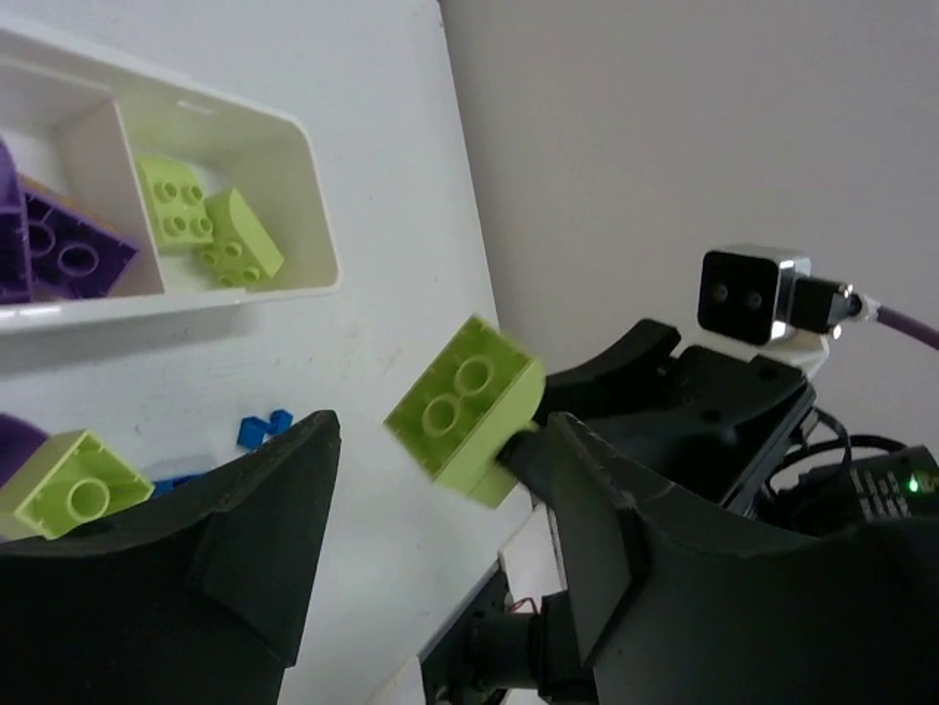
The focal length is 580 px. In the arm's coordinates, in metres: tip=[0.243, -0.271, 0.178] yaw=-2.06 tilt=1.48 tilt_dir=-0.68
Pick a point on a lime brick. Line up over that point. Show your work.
Lime brick: pixel (173, 199)
Going straight down, the gripper lands at: (144, 477)
Gap right in the picture ≈ 0.000 m
Gap up in the picture ≈ 0.137 m
Picture right, in the arm's axes = (cos(yaw), sin(yaw)) = (cos(-2.06), sin(-2.06)) = (-0.470, -0.883)
Picture up, in the arm's axes = (-sin(yaw), cos(yaw)) = (0.883, -0.470)
Move = gap right × picture right + gap up × picture up = 0.000 × (-0.470, -0.883) + 0.137 × (0.883, -0.470) = (0.121, -0.064) m
New position = tip + move = (0.243, -0.271) + (0.121, -0.064) = (0.364, -0.335) m
Length of the move = √(0.121² + (-0.064)²) = 0.137 m
Already lined up (within 0.02 m)? 0.137 ≥ 0.02, so no
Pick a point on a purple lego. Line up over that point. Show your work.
Purple lego: pixel (15, 294)
Going straight down, the gripper lands at: (144, 477)
Gap right in the picture ≈ -0.047 m
Gap up in the picture ≈ 0.053 m
Picture right, in the arm's axes = (cos(yaw), sin(yaw)) = (cos(-2.06), sin(-2.06)) = (-0.470, -0.883)
Picture up, in the arm's axes = (-sin(yaw), cos(yaw)) = (0.883, -0.470)
Move = gap right × picture right + gap up × picture up = -0.047 × (-0.470, -0.883) + 0.053 × (0.883, -0.470) = (0.069, 0.017) m
New position = tip + move = (0.243, -0.271) + (0.069, 0.017) = (0.312, -0.254) m
Length of the move = √(0.069² + 0.017²) = 0.071 m
Already lined up (within 0.02 m)? 0.071 ≥ 0.02, so no
